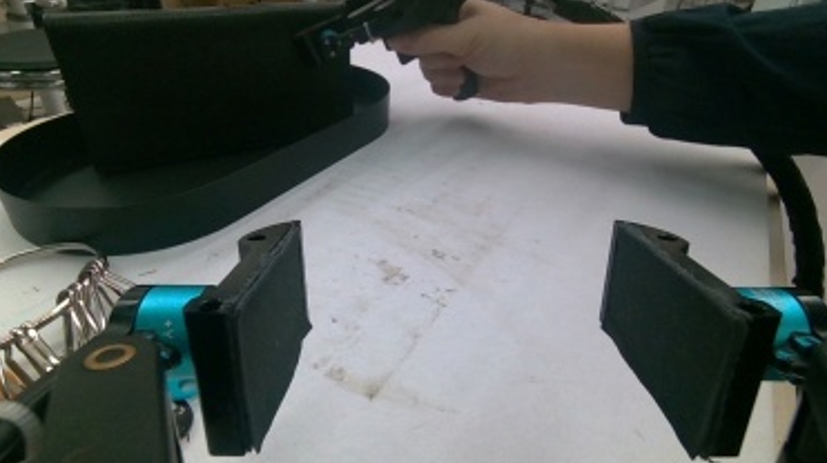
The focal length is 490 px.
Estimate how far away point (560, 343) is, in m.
0.22
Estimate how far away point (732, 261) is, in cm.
27.5
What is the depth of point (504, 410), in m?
0.19
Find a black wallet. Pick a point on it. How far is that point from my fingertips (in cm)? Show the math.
Where the fingertips would meet: pixel (453, 281), depth ≈ 11.4 cm
Black wallet: pixel (195, 85), depth ≈ 32.4 cm
Forward = object depth - fingertip depth = 32.4 - 11.4 = 21.0 cm
Right of the fingertips ≈ -15.6 cm
Down from the fingertips ≈ -11.8 cm
Distance = sqrt(forward^2 + right^2 + down^2) = sqrt(21.0^2 + (-15.6)^2 + (-11.8)^2) = 28.7 cm
